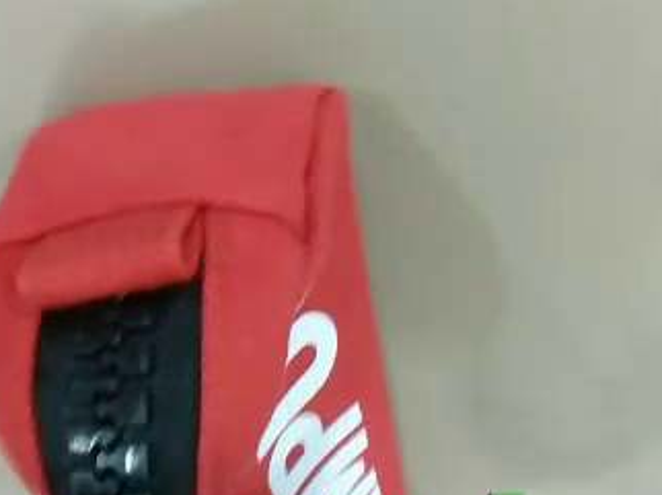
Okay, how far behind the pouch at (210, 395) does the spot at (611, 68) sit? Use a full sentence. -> Depth-wise, the spot at (611, 68) exceeds the pouch at (210, 395) by 62 millimetres.
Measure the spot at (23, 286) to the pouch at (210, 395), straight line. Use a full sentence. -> The estimated distance from the pouch at (210, 395) to the spot at (23, 286) is 37 millimetres.
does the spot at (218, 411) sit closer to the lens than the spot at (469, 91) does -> yes
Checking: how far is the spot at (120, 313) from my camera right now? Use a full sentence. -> The camera is separated from the spot at (120, 313) by 114 millimetres.
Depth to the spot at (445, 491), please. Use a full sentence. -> Seen from the camera, the spot at (445, 491) lies at a depth of 260 millimetres.
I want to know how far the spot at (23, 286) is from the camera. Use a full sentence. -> Relative to the camera, the spot at (23, 286) sits at a depth of 116 millimetres.
